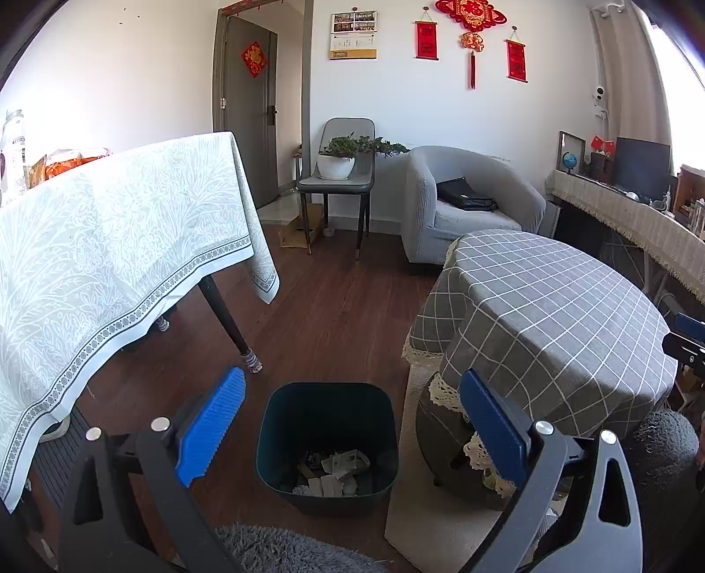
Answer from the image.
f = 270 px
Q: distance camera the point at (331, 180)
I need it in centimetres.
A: 147.9 centimeters
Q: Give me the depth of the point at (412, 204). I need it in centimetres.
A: 118.9 centimeters
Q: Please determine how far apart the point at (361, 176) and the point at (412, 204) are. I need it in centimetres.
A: 53.3 centimeters
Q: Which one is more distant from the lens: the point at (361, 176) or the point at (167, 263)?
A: the point at (361, 176)
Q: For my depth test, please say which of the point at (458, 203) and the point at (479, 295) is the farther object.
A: the point at (458, 203)
